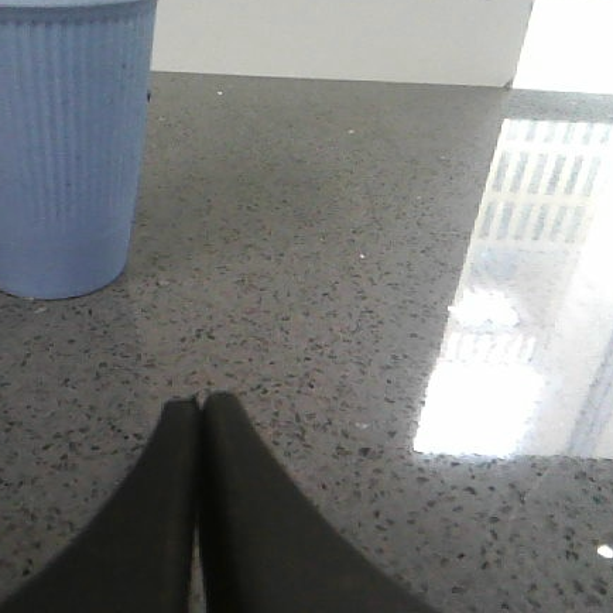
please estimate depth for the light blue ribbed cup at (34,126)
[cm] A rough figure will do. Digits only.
21
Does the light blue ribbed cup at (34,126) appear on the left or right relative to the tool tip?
left
